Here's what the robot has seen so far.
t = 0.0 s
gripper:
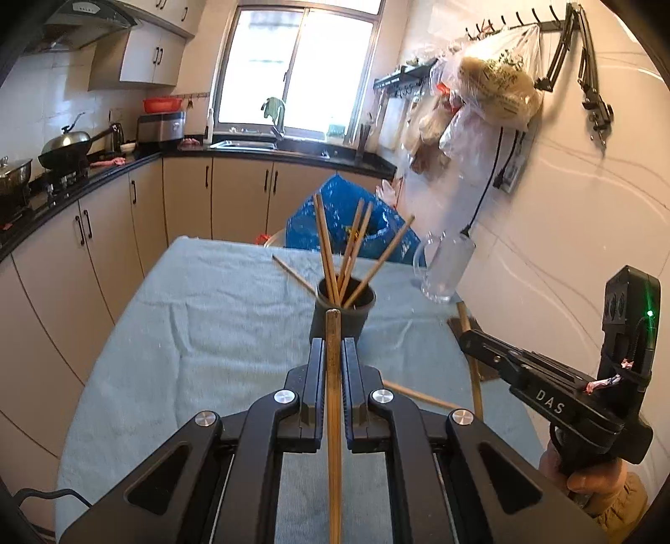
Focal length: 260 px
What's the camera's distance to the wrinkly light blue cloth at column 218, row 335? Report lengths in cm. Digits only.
35.6
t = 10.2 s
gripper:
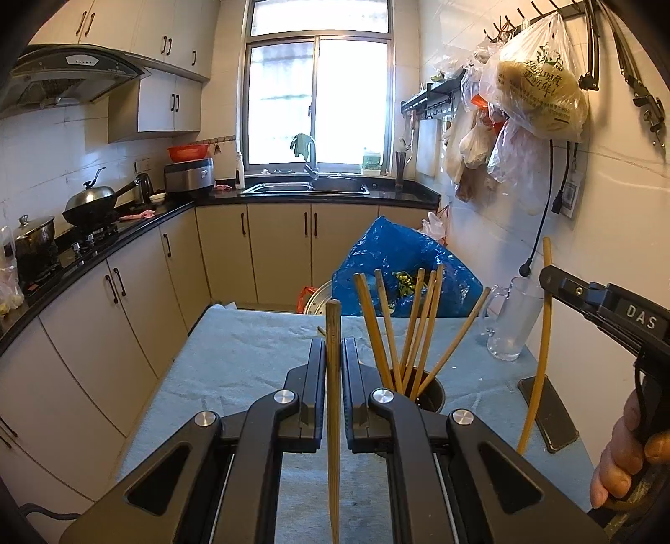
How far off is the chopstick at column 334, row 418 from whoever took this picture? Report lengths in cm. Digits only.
11.4
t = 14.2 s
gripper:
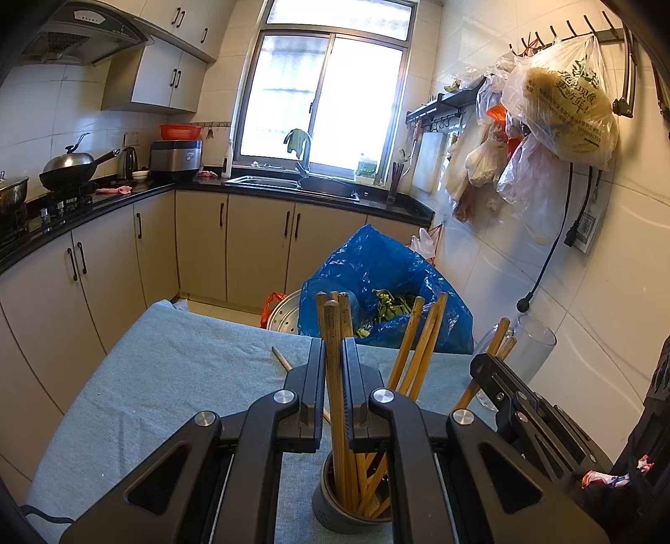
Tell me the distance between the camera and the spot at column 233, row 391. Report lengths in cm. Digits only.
29.7
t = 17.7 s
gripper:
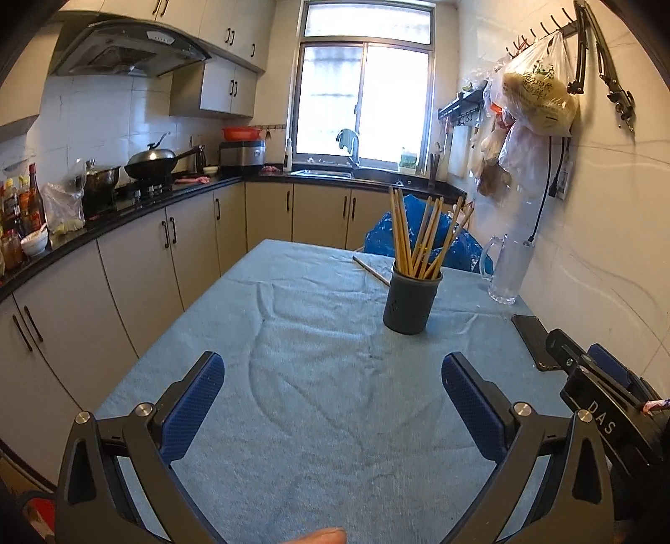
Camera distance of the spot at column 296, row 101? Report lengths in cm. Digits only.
182.6
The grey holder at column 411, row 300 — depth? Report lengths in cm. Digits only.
37.1
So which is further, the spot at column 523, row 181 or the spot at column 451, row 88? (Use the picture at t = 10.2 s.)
spot at column 451, row 88
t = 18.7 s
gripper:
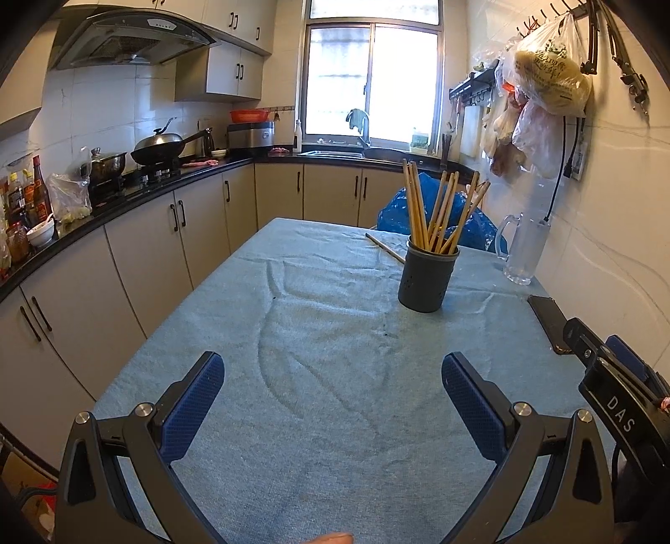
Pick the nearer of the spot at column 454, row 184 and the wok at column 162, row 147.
spot at column 454, row 184
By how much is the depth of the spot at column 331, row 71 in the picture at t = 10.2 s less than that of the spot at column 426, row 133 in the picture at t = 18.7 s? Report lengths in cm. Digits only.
25.9
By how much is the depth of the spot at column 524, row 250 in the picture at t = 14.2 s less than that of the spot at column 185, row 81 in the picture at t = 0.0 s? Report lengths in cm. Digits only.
74.1
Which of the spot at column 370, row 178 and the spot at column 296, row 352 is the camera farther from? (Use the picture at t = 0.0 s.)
spot at column 370, row 178
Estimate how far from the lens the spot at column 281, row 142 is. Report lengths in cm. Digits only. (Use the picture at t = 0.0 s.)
145.9
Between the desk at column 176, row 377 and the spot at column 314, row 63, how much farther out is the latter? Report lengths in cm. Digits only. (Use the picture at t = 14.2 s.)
112.8
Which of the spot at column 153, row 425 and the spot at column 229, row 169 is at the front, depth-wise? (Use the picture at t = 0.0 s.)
spot at column 153, row 425
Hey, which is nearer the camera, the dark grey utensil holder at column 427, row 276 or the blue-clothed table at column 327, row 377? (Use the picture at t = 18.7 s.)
blue-clothed table
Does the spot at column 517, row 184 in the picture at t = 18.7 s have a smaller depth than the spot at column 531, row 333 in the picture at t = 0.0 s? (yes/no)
no
